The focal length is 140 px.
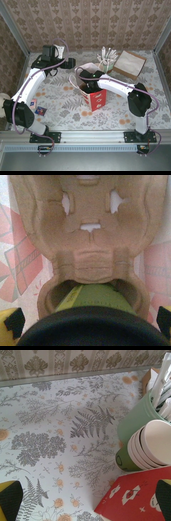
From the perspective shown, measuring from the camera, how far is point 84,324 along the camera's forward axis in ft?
0.202

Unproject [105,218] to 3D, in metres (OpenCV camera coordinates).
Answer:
(0.020, -0.042, 0.137)

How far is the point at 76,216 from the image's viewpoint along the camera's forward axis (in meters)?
0.139

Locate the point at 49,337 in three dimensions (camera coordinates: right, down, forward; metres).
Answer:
(-0.016, 0.034, 0.060)

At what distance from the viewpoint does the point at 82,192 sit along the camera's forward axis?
13.4cm

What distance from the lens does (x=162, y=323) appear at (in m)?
0.088

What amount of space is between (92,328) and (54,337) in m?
0.017

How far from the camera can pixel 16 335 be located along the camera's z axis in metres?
0.087

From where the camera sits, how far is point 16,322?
0.283 ft

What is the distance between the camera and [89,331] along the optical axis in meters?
0.061

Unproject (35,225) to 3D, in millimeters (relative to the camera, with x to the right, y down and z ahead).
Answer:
(-40, -29, 114)

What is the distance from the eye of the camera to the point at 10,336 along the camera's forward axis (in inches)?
3.14

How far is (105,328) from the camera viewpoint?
0.061 m
